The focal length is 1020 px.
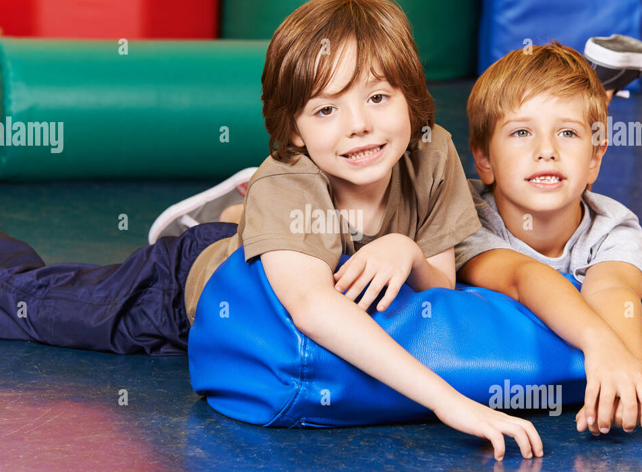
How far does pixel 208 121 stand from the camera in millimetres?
2726

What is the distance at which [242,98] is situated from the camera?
2762 mm

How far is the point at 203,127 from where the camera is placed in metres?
2.73

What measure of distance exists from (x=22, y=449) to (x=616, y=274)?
0.83 metres

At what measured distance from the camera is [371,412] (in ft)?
4.18

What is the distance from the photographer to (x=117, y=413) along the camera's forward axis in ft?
4.35

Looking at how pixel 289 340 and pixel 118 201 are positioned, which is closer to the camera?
pixel 289 340

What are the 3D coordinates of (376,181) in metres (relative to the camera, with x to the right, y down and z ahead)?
(0.07, -0.07, 1.36)

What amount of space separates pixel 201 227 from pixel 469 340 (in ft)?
1.81

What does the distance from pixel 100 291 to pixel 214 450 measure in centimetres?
48

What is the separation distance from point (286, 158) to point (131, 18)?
283cm

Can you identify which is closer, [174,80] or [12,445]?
[12,445]

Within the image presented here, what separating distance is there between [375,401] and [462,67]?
3496 mm

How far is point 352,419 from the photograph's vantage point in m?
1.28

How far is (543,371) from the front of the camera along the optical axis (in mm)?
1309

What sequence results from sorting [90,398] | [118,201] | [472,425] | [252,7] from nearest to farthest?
[472,425] → [90,398] → [118,201] → [252,7]

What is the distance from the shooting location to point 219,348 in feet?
4.35

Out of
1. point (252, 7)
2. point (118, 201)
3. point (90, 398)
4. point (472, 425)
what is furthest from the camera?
point (252, 7)

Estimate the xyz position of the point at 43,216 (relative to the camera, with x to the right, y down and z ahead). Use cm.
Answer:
(-63, -5, 234)

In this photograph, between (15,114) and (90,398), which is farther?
(15,114)

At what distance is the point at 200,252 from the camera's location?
1620 millimetres

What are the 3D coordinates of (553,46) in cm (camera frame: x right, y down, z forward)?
(36, -30, 160)

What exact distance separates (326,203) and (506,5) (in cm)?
328
